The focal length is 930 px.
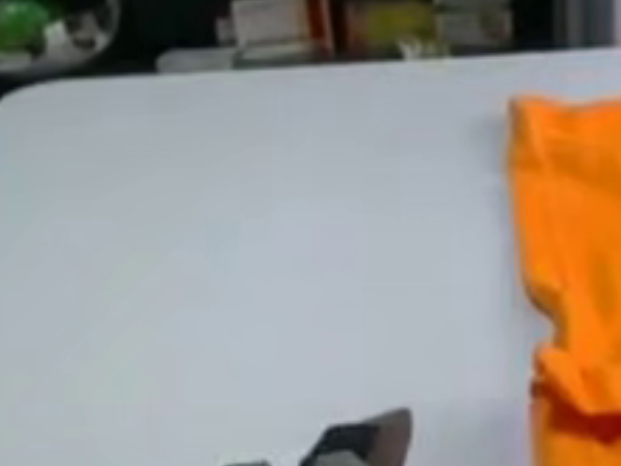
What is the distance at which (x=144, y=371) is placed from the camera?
0.336 metres

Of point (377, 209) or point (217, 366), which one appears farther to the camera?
point (377, 209)

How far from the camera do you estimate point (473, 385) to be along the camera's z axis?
296 mm

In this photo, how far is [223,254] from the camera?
15.82 inches

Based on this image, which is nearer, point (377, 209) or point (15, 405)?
point (15, 405)

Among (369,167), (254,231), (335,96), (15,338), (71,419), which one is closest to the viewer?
(71,419)

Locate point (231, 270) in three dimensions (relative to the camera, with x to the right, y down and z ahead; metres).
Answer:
(-0.029, 0.015, 0.388)

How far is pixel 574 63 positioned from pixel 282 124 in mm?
186

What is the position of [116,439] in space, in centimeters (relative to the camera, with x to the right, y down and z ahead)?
(-5.6, 6.3, 30.6)

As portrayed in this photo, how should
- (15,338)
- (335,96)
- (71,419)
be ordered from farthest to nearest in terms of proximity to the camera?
(335,96), (15,338), (71,419)

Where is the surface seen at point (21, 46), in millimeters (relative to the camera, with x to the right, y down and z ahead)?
(-464, -312, 1697)

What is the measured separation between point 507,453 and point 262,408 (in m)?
0.081

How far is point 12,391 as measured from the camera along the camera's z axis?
1.105 ft

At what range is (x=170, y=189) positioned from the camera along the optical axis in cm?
46.7

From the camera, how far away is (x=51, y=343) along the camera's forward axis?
0.360 meters

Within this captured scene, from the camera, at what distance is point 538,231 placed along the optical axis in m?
0.367

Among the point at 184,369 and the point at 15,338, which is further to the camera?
the point at 15,338

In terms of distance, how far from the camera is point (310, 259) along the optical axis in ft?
1.266

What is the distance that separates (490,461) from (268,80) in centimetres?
37.7

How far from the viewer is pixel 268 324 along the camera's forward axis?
1.142 feet

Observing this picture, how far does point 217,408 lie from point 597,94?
0.305 meters

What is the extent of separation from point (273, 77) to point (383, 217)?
0.717 ft

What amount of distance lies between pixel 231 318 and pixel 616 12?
125.7 cm
